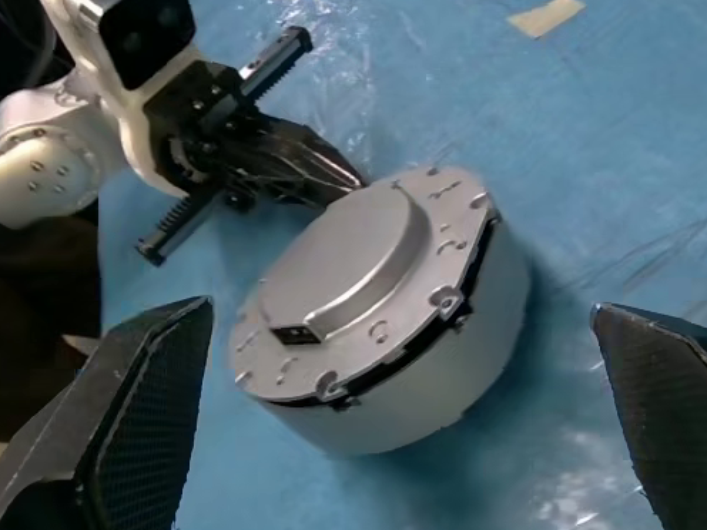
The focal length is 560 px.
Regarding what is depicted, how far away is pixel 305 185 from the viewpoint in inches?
8.05

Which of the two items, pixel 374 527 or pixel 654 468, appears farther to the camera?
pixel 374 527

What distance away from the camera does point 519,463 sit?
0.491ft

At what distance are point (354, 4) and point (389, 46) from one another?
0.059 m

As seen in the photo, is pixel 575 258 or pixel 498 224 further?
pixel 575 258

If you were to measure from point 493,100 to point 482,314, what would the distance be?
0.386 ft

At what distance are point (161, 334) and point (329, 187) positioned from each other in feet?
0.409

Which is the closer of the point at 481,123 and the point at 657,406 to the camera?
the point at 657,406

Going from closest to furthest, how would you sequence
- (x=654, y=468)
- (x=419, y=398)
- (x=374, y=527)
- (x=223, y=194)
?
(x=654, y=468)
(x=419, y=398)
(x=374, y=527)
(x=223, y=194)

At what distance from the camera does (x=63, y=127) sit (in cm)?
25.4

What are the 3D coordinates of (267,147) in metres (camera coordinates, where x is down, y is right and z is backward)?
(-0.045, -0.033, -0.213)

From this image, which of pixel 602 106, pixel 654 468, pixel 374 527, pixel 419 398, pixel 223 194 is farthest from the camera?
pixel 223 194

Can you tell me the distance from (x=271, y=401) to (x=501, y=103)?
0.147 metres

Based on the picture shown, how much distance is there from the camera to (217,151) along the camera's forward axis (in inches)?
8.78

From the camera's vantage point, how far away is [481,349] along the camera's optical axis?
0.138 meters

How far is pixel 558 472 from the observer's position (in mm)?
144

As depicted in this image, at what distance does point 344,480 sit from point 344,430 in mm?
40

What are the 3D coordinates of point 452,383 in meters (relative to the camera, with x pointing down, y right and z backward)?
(0.029, 0.024, -0.137)

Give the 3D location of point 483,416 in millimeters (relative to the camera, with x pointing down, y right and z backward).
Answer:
(43, 37, -160)

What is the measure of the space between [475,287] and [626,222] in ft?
0.223

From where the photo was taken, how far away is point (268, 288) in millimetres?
166

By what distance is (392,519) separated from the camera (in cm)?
16.0

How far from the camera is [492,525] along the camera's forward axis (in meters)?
0.146
